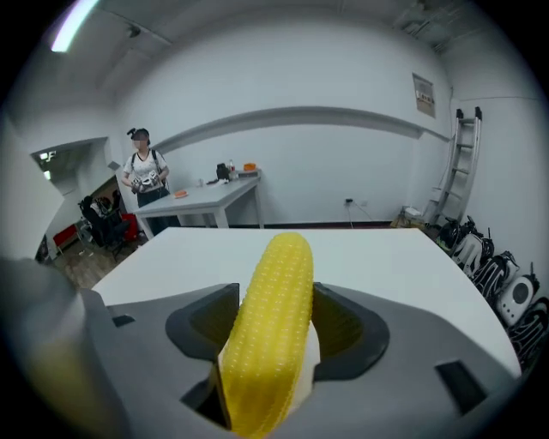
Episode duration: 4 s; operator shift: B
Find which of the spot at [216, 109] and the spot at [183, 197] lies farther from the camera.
spot at [216, 109]
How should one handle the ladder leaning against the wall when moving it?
It should be held firmly by its side rails and kept clear of the cables and equipment nearby.
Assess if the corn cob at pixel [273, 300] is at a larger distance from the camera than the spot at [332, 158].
Nope
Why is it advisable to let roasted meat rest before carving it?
Resting allows the juices to redistribute, so that less liquid is lost when the meat is cut.
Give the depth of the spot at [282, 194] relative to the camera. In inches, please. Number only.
65.2
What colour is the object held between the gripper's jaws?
Bright yellow.
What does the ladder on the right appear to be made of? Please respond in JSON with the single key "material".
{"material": "metal"}
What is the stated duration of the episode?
4 s
